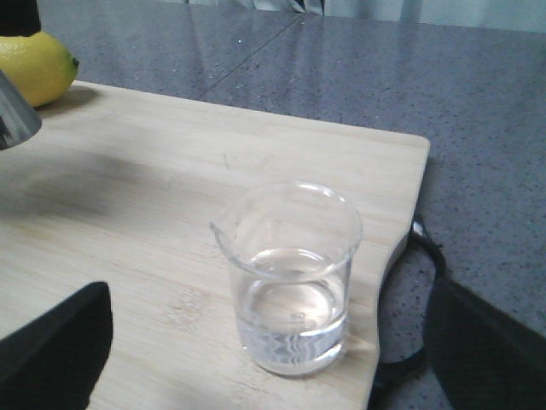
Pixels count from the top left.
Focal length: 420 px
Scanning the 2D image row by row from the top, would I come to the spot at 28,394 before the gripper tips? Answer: no
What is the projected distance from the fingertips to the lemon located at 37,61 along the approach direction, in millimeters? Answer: about 235 mm
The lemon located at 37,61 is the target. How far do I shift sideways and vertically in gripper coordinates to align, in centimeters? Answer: left by 17.7 cm / up by 5.4 cm
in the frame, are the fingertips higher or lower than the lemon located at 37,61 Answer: lower
